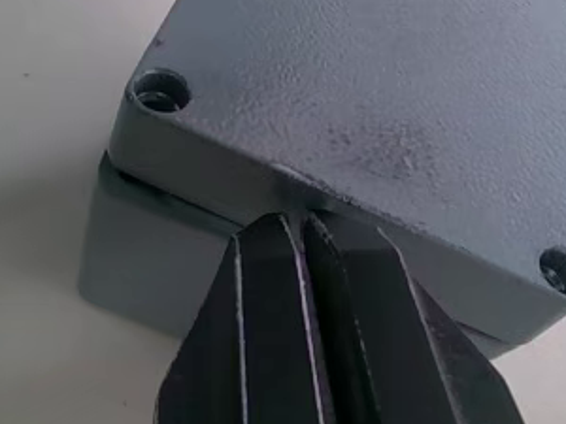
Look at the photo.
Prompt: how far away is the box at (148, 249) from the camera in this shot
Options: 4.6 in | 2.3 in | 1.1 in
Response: 4.6 in

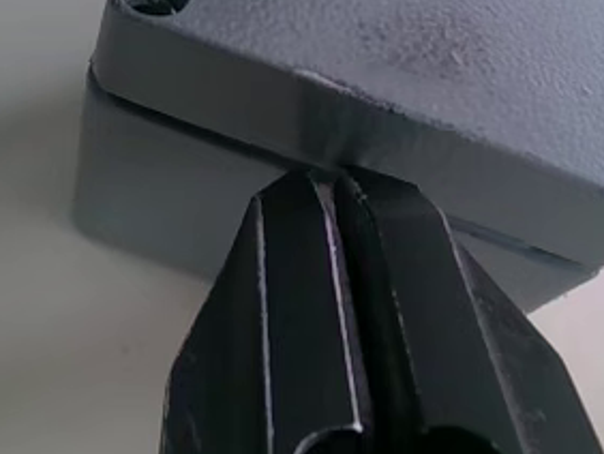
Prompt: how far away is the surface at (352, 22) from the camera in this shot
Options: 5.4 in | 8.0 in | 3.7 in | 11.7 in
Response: 3.7 in

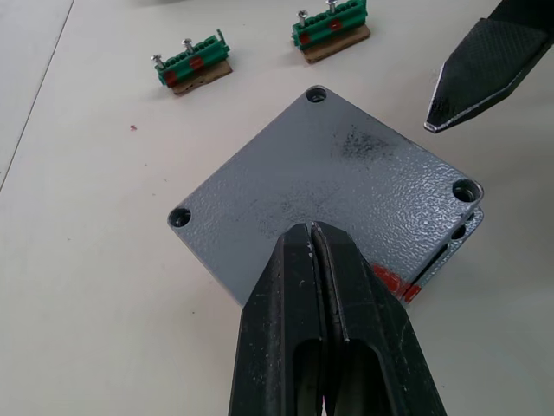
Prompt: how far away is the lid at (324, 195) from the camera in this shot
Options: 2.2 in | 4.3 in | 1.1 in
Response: 4.3 in

